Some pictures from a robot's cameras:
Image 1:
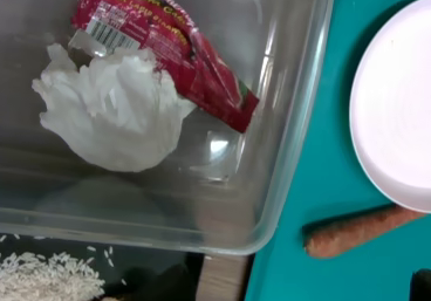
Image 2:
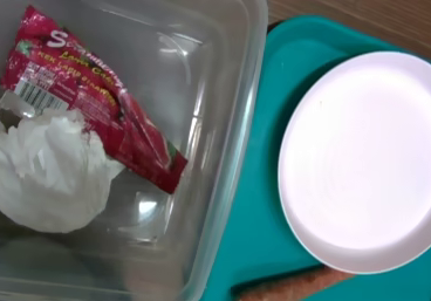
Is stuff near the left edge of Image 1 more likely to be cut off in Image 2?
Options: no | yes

yes

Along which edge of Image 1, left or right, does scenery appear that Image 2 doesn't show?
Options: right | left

left

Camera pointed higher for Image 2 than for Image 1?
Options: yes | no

yes

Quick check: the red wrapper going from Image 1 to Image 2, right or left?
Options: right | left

left

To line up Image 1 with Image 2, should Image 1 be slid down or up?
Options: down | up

down

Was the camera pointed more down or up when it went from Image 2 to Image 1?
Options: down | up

down

